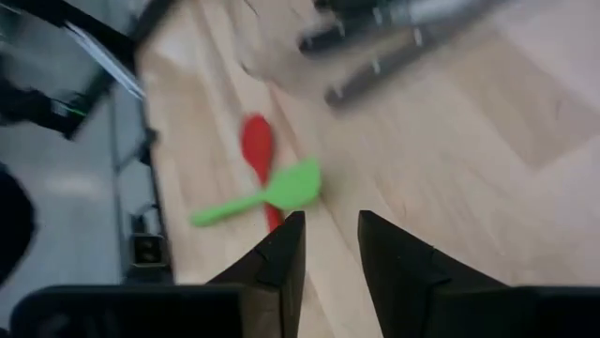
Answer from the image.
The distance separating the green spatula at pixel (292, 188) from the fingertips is 17 centimetres.
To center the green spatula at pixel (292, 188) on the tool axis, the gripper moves 2 centimetres left and 6 centimetres down.
